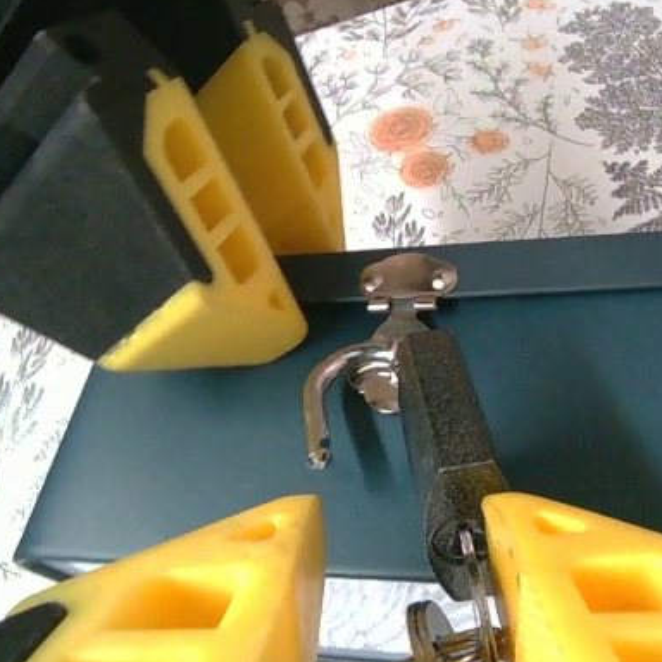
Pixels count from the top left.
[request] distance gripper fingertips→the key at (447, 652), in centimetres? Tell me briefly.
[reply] The distance from the fingertips to the key at (447, 652) is 1.7 cm.
